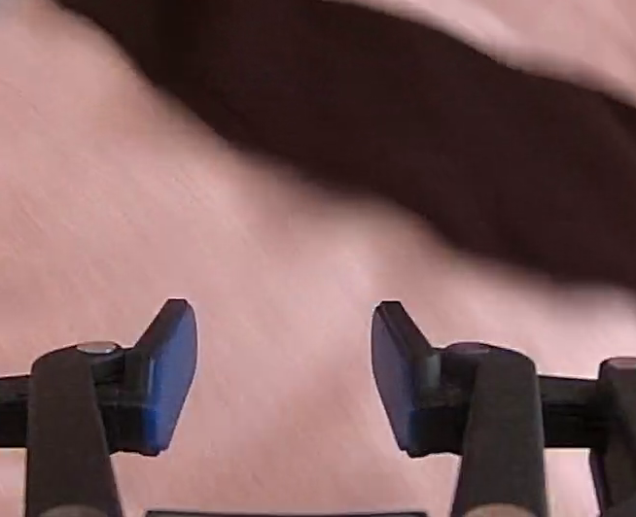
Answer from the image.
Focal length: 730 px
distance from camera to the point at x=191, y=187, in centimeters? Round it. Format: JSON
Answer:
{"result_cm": 23}
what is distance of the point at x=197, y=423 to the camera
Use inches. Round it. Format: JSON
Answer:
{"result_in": 8}
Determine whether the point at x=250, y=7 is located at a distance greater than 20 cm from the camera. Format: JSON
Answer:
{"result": true}
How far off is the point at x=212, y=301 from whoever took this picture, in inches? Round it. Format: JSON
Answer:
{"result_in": 9}
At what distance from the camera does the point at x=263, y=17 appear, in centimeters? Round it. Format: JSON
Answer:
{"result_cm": 26}
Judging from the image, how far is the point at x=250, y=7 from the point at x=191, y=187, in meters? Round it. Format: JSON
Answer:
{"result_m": 0.08}
